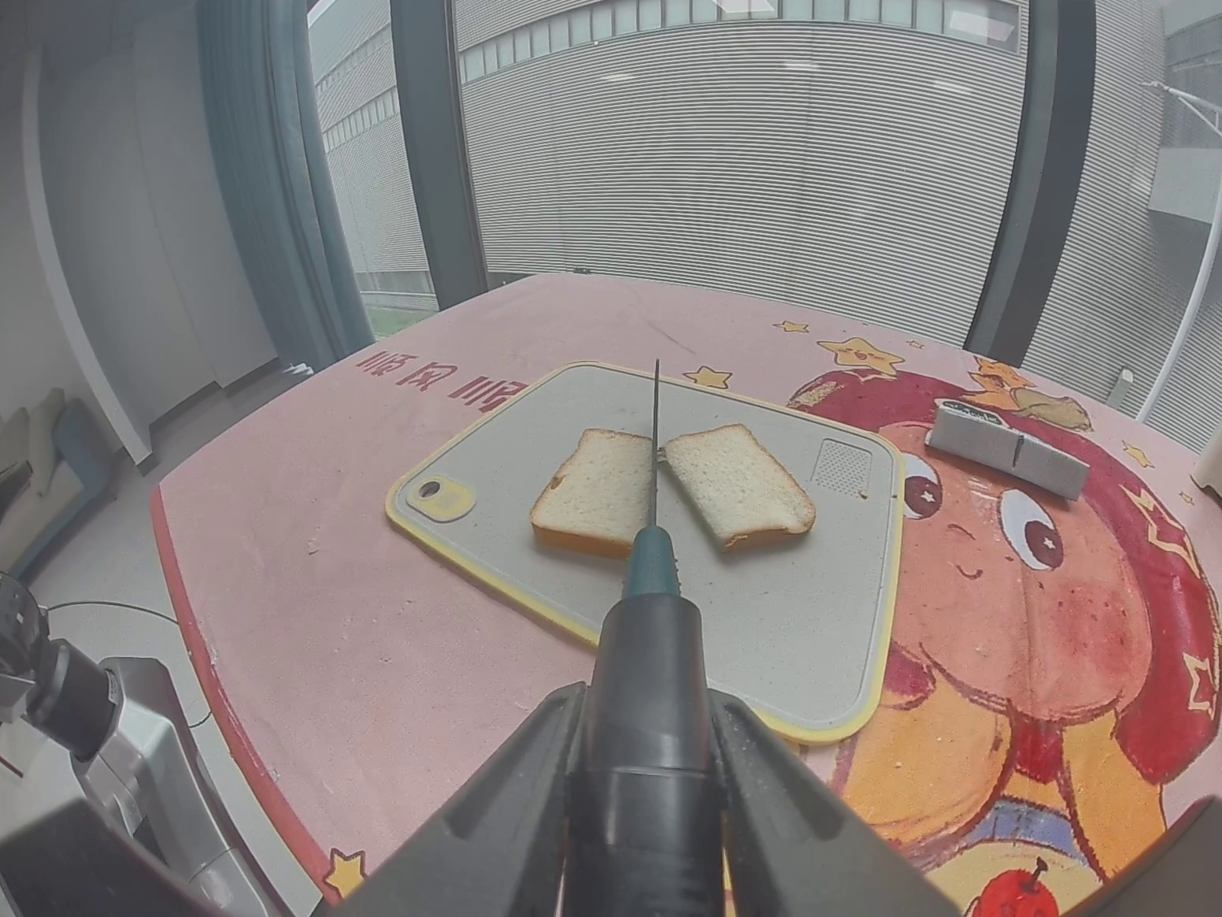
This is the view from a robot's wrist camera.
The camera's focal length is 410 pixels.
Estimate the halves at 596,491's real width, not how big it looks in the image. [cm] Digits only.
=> 4.9
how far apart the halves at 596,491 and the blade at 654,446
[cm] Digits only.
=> 4.1
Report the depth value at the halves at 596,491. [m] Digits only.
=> 0.192
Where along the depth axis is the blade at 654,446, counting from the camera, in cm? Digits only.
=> 21.1
